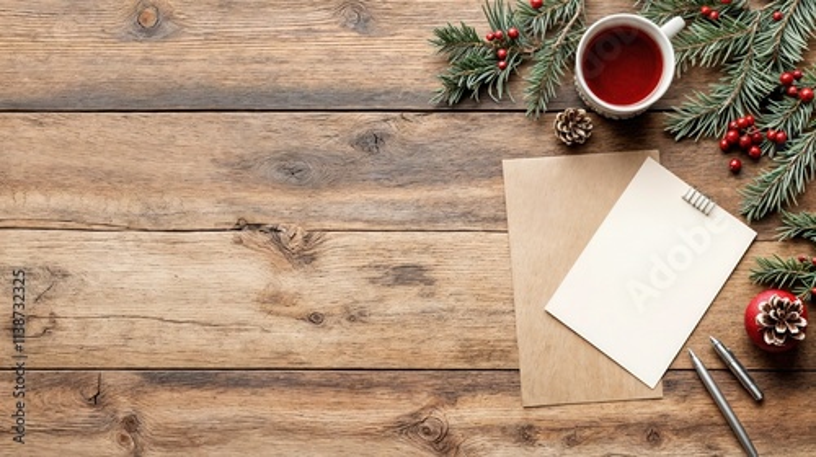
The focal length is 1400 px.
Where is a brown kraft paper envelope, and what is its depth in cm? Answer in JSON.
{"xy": [545, 261], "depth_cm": 127.6}
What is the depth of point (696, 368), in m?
1.269
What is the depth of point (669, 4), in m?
1.272
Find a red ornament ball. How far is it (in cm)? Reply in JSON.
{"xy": [776, 319], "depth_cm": 123.0}
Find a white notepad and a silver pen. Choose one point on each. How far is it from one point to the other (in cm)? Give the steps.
White notepad: pixel (650, 273), depth ≈ 127.6 cm
Silver pen: pixel (736, 369), depth ≈ 125.9 cm
Gap in the image plane ≈ 11.4 cm
Depth gap = 127.6 − 125.9 = 1.7 cm
Straight-line distance = √(gap in the image plane² + depth gap²) = √(11.4² + 1.7²) = 11.5 cm
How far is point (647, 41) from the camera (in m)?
1.245
